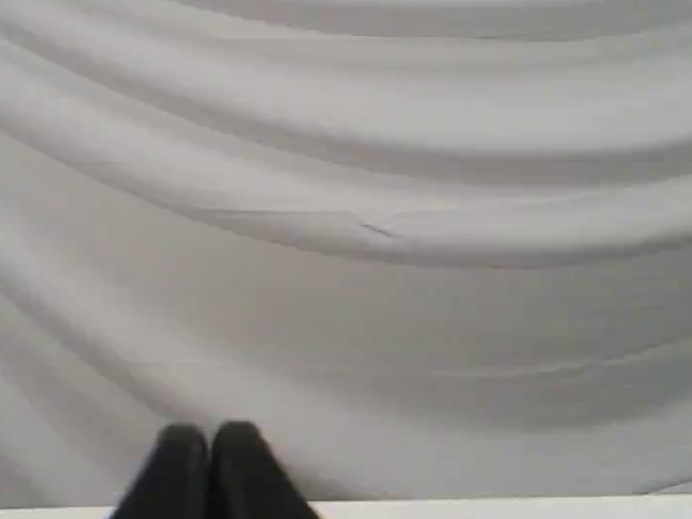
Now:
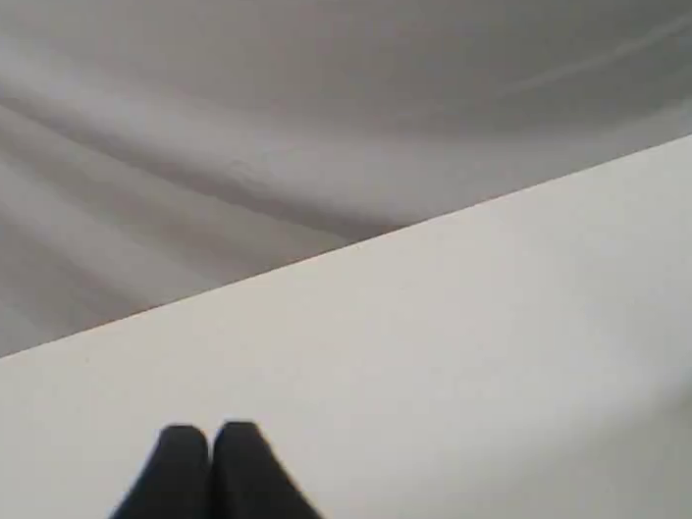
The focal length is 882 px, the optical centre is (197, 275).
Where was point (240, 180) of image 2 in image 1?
[152, 380]
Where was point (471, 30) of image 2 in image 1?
[396, 313]
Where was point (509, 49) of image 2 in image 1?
[425, 340]
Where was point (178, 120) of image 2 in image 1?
[111, 308]
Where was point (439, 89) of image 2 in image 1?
[355, 355]
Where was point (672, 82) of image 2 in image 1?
[556, 413]
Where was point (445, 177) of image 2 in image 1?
[339, 434]
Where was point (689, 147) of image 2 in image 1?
[564, 512]
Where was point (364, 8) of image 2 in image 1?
[309, 264]
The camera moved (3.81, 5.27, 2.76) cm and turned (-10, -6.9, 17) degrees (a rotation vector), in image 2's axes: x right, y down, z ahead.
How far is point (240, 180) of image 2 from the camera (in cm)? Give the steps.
In image 1: (152, 380)
Lens distortion: small
With the camera's turn undone = (152, 380) rotated by (10, 6.9, -17) degrees = (267, 220)
Shift in y = 220 - 180 = 40 px
Pixels from centre = 220 - 275 = -55 px
Depth = (focal length * move down - pixels from centre * move ahead) / shift = (882 * 5.27 - (-55) * 2.76) / 40 = (4648.14 - (-151.8)) / 40 = 4799.94 / 40 = 120.0 cm
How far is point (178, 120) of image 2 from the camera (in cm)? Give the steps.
In image 1: (111, 308)
Lens distortion: small
With the camera's turn undone = (111, 308) rotated by (10, 6.9, -17) degrees = (207, 164)
Shift in y = 164 - 120 = 44 px
Pixels from centre = 164 - 275 = -111 px
Depth = (focal length * move down - pixels from centre * move ahead) / shift = (882 * 5.27 - (-111) * 2.76) / 44 = (4648.14 - (-306.36)) / 44 = 4954.5 / 44 = 112.6 cm
